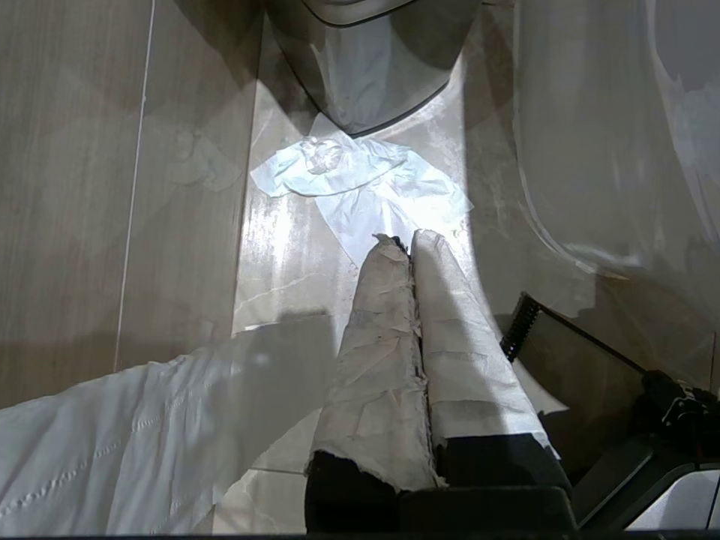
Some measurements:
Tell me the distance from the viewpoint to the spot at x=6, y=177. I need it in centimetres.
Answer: 22.9 cm
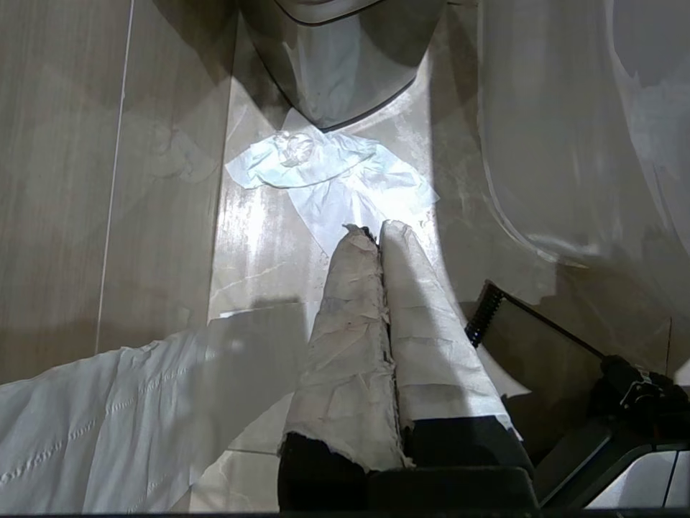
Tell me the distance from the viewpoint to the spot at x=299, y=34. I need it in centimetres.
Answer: 36.6 cm
